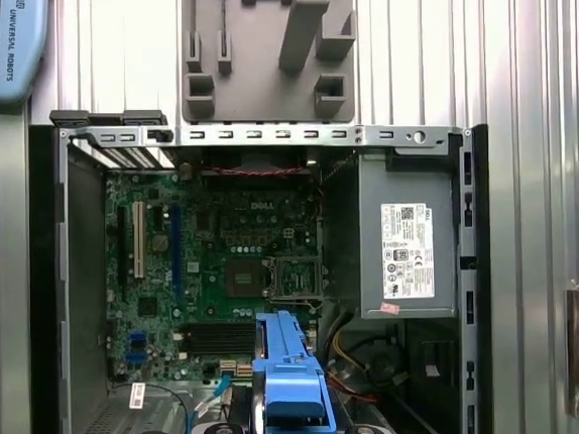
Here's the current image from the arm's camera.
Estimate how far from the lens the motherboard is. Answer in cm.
46.3 centimeters
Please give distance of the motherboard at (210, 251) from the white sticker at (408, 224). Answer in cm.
22.5 centimeters
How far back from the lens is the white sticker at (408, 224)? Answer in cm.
32.8 centimeters
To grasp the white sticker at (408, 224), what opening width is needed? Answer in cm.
4.2 centimeters
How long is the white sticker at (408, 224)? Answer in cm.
7.7 centimeters
